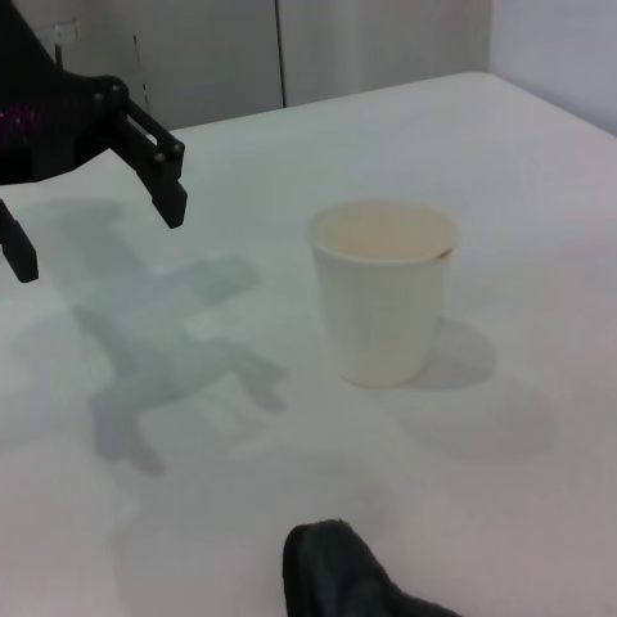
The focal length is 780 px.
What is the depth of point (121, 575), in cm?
33.6
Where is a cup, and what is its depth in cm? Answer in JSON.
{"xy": [399, 305], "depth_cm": 38.4}
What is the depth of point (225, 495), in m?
0.37
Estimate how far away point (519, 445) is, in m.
0.38
